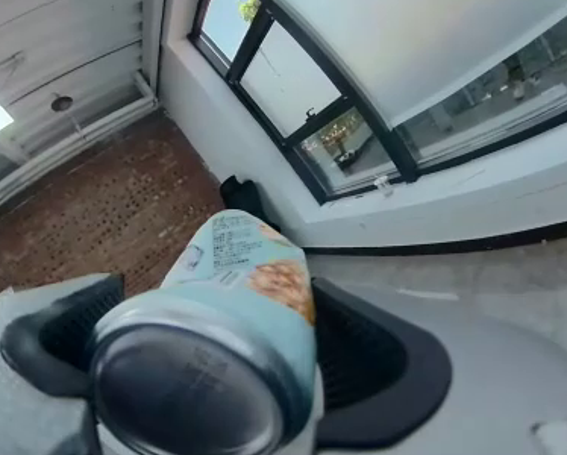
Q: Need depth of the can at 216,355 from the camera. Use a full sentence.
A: The can at 216,355 has a depth from the camera of 0.08 m.
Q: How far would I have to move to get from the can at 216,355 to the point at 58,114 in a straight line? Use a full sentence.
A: distance from the can at 216,355 to the point at 58,114 is roughly 2.89 m
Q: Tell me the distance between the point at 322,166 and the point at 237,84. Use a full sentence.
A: Measured point to point, the point at 322,166 and the point at 237,84 are 1.06 m apart.
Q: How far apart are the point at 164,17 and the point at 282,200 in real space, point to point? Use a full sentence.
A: The direct distance between the point at 164,17 and the point at 282,200 works out to 1.99 m.
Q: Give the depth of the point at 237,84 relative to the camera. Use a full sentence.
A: The depth of the point at 237,84 is 1.77 m.
